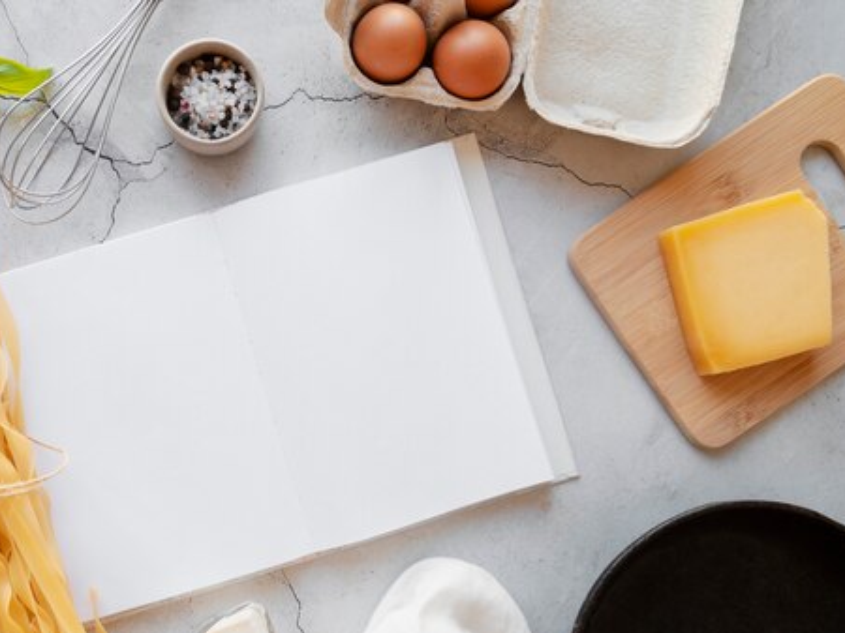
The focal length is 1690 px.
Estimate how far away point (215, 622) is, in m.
0.987
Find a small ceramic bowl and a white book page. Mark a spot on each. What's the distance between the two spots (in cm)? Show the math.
Small ceramic bowl: pixel (192, 55), depth ~ 98.0 cm
White book page: pixel (384, 348), depth ~ 101.1 cm
Gap across the image ~ 20.4 cm
Depth gap = 101.1 - 98.0 = 3.1 cm
Straight-line distance = sqrt(gap across the image**2 + depth gap**2) = sqrt(20.4**2 + 3.1**2) = 20.6 cm
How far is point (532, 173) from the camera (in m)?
1.026
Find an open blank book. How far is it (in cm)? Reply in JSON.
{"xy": [282, 380], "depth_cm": 100.9}
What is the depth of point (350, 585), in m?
1.016
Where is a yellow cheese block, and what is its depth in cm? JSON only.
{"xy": [752, 282], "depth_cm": 99.0}
